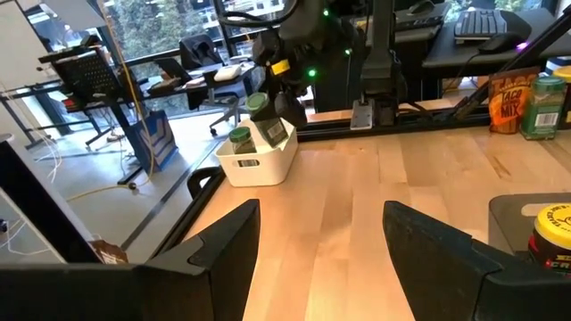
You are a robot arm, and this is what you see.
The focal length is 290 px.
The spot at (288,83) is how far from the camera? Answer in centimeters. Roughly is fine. About 44 centimeters.
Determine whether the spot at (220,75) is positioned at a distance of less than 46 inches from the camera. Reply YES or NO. NO.
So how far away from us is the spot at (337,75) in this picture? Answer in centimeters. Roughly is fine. About 104 centimeters.
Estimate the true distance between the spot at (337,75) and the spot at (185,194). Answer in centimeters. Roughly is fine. About 175 centimeters.
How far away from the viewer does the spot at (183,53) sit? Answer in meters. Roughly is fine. About 2.92 meters.
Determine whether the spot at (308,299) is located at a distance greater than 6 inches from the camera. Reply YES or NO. YES.
